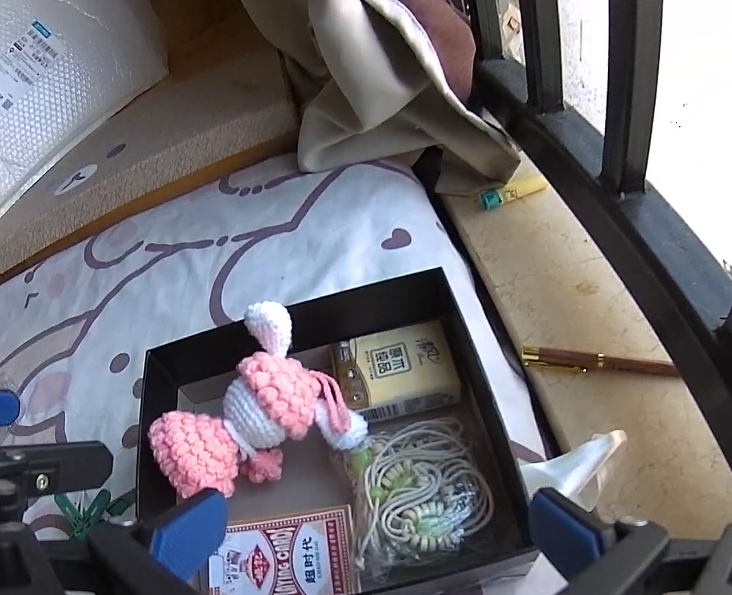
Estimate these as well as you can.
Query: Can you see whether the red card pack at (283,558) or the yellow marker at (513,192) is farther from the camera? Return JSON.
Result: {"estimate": "yellow marker"}
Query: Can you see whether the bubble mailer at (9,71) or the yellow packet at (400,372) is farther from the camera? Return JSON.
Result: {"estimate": "bubble mailer"}
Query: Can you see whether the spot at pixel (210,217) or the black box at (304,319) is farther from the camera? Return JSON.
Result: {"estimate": "spot at pixel (210,217)"}
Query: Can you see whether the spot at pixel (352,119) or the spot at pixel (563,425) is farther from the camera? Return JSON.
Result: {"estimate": "spot at pixel (352,119)"}
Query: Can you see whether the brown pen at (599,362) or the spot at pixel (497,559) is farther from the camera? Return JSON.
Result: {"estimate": "brown pen at (599,362)"}
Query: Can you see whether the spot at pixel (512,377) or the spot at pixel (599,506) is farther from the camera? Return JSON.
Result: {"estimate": "spot at pixel (512,377)"}
